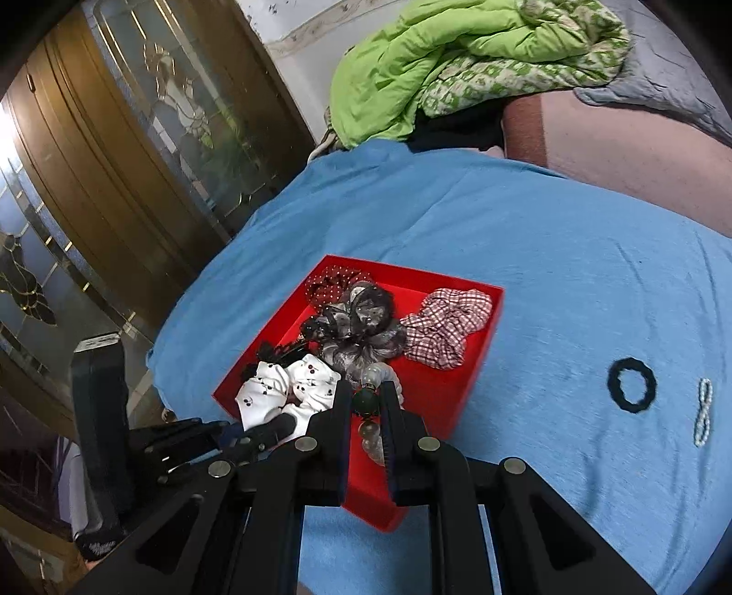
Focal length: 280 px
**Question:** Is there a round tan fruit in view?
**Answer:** nope

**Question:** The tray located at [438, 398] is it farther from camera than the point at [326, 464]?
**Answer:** yep

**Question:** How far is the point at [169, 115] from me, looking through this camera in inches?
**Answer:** I'd estimate 24 inches.

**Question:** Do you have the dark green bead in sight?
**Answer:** yep

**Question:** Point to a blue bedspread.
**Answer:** [549, 257]

